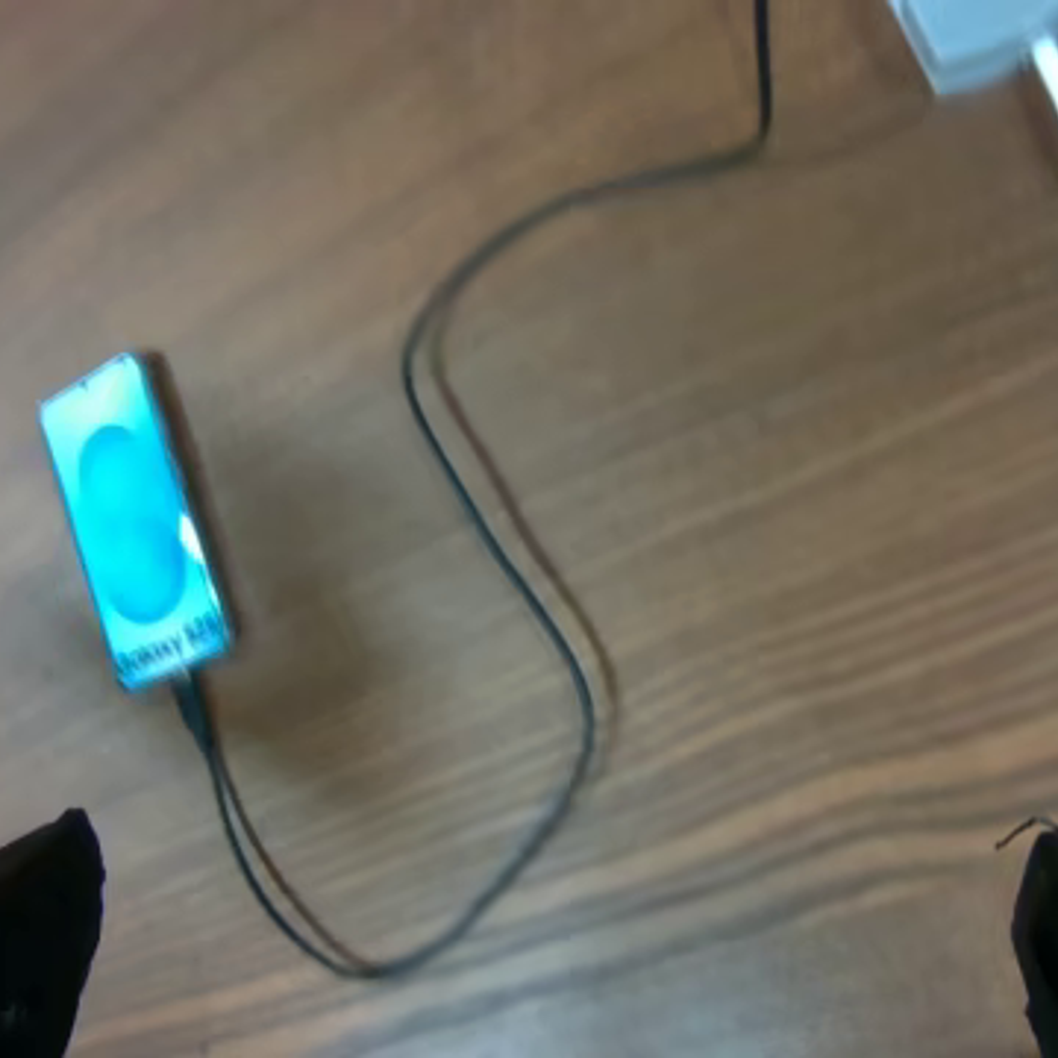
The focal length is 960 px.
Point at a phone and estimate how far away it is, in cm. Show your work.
Location: (142, 545)
Edge pixels: (95, 371), (180, 671)
Size in the image = √((180 − 95)² + (671 − 371)²) = 312 px
True size ≈ 14.5 cm
Distance = focal length × true size ÷ size in the image = 960 × 14.5 ÷ 312 = 44.6 cm
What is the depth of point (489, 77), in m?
0.381
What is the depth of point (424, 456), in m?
0.390
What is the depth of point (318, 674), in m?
0.407
